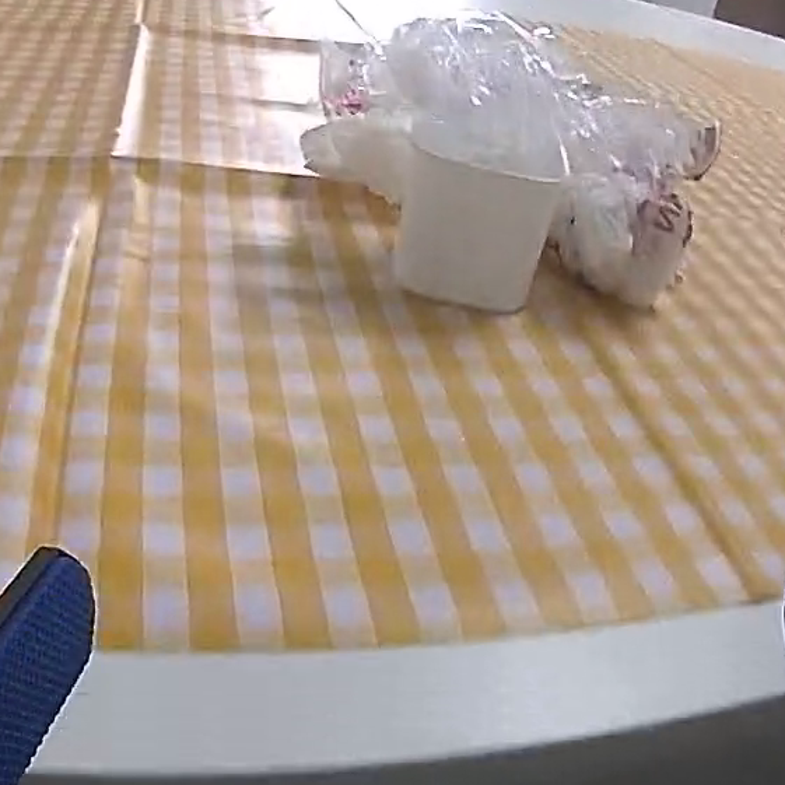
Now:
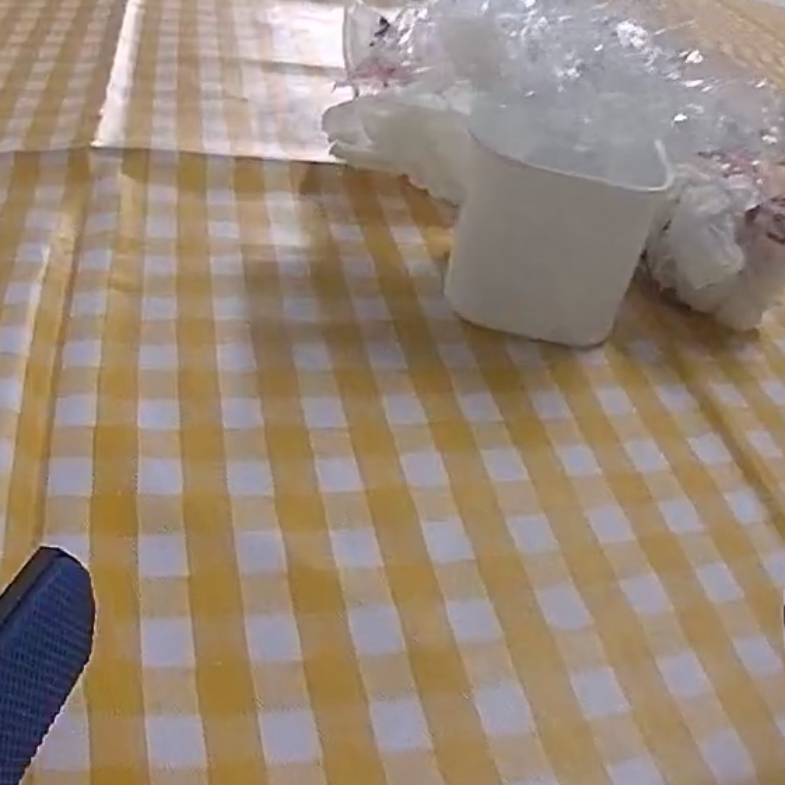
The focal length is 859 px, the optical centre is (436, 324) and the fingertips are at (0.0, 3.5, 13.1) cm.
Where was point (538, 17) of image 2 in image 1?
[460, 48]
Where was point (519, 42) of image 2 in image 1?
[445, 68]
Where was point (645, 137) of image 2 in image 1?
[549, 143]
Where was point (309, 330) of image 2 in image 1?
[282, 293]
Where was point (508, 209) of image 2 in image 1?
[439, 199]
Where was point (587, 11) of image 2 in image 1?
[502, 45]
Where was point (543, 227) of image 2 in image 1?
[466, 213]
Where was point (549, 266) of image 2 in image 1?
[470, 244]
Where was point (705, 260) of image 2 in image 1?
[601, 244]
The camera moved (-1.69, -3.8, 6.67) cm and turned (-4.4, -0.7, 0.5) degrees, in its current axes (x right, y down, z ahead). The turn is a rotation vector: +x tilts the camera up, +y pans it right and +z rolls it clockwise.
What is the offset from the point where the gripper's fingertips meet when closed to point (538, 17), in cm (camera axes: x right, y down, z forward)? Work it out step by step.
Same point in image 1: (460, 48)
Lens distortion: significant, but it mostly cancels in the depth
Without the rotation = (460, 48) rotated by (4.4, 0.7, -0.5) degrees = (469, -27)
Parallax in x = 469 - 538 = -69 px
Pixels from centre = 469 - 436 = 33 px
Depth = (focal length * move right - pixels from centre * move ahead) / parallax = (859 * (-1.69) - 33 * 6.67) / (-69) = (-1451.71 - 220.11) / (-69) = -1671.82 / (-69) = 24.2 cm
Right of the camera: about 3.0 cm
Down from the camera: about -9.1 cm
Offset = (right, down, depth) - fingertips = (3.0, -9.1, 24.2) - (0.0, 3.5, 13.1) = (3.0, -12.6, 11.1) cm
Between the fingers? no
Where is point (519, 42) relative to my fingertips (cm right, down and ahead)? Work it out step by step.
Same point in image 1: (445, 68)
Lens distortion: small
Without the rotation = (445, 68) rotated by (4.4, 0.7, -0.5) degrees = (453, -6)
Parallax in x = 453 - 519 = -66 px
Pixels from centre = 453 - 436 = 17 px
Depth = (focal length * move right - pixels from centre * move ahead) / parallax = (859 * (-1.69) - 17 * 6.67) / (-66) = (-1451.71 - 113.39) / (-66) = -1565.1 / (-66) = 23.7 cm
Right of the camera: about 2.4 cm
Down from the camera: about -8.1 cm
Offset = (right, down, depth) - fingertips = (2.4, -8.1, 23.7) - (0.0, 3.5, 13.1) = (2.4, -11.6, 10.6) cm
Between the fingers? no
